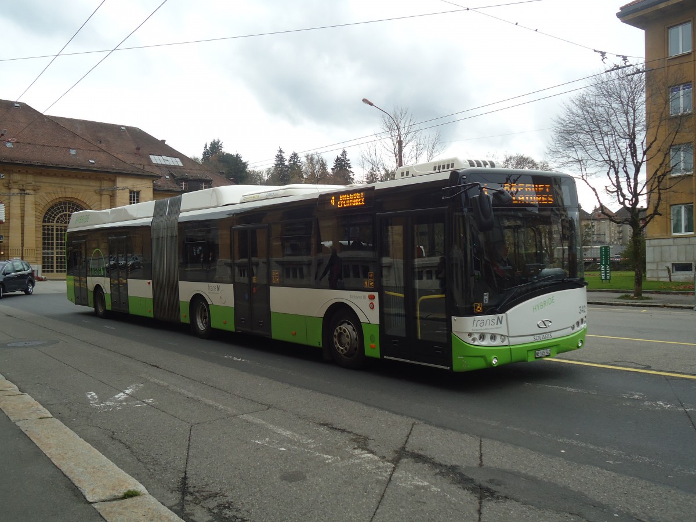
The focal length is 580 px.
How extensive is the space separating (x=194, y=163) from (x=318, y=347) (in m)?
66.1

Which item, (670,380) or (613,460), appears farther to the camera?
(670,380)

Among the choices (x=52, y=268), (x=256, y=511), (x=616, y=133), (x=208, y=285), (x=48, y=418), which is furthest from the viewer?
(x=52, y=268)

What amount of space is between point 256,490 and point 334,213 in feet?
17.9

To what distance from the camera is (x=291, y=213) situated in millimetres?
10281

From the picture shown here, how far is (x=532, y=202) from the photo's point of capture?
25.5 feet

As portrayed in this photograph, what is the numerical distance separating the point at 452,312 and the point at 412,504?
3.42m

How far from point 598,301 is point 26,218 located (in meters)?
53.2

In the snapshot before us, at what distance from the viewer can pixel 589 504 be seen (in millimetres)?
4129

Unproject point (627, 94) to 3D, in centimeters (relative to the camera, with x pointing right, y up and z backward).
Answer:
(1107, 661, -2305)

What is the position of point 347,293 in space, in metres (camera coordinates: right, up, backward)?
(-0.01, -0.51, -8.98)

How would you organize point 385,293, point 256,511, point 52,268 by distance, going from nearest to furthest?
point 256,511
point 385,293
point 52,268

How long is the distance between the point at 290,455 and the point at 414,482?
4.14ft

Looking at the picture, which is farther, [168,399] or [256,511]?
[168,399]

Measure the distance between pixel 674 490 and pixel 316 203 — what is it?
6691mm

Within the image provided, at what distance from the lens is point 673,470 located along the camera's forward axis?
4.71 m

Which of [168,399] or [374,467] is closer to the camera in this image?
[374,467]

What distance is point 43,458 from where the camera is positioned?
17.3 feet

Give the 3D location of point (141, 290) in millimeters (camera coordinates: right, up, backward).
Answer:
(-5514, -783, -15547)

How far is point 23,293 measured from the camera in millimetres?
32156

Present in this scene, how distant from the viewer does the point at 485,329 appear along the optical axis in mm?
7207

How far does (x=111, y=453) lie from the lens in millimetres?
5480

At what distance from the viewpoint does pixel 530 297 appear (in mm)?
7555
